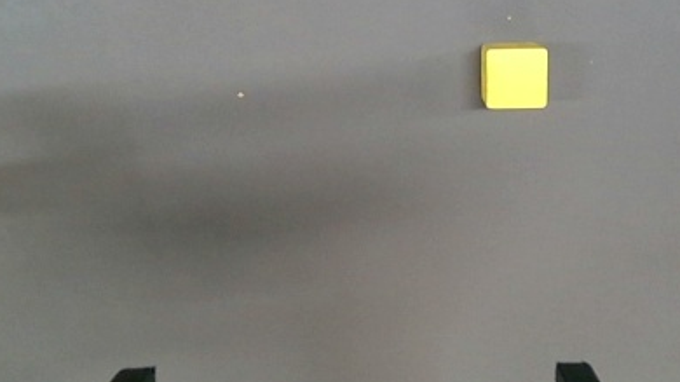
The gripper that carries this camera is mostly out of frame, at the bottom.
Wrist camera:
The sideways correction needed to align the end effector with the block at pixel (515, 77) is 4 inches right.
